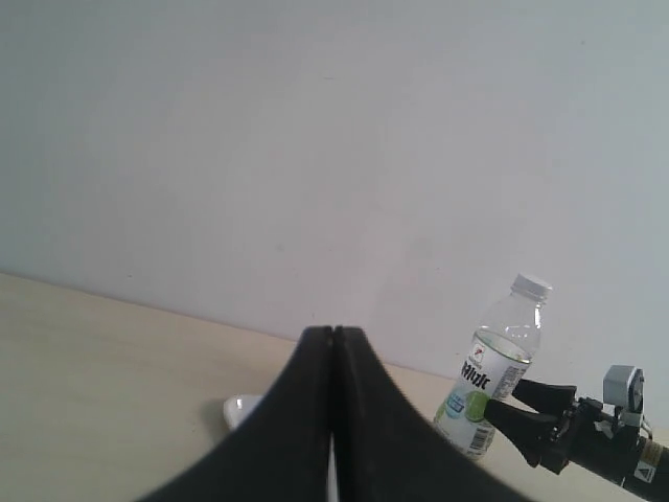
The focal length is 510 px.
Query: Judge whether the spot at column 375, row 74 lies more than 0.9 m away from the camera.
A: Yes
B: No
Result: B
Query: Using depth, how far is the spot at column 144, row 456 from the spot at column 239, row 307?
A: 0.291 m
B: 0.164 m
C: 0.092 m
D: 0.515 m
Result: A
Query: For the log: distance between the spot at column 388, row 66 and the spot at column 342, row 169?
A: 0.142 m
B: 0.240 m
Result: A
Query: Any idea how far the spot at column 59, row 155 is from the spot at column 375, row 74?
A: 0.261 m
B: 0.586 m
C: 0.879 m
D: 0.391 m
Result: D
Query: Range to the spot at column 59, row 155?
A: 2.445 m
B: 0.606 m
C: 1.217 m
Result: B
Query: By what amount is the spot at column 388, row 66 deeper than the spot at column 150, row 392?
A: 0.263 m
B: 0.133 m
Result: B
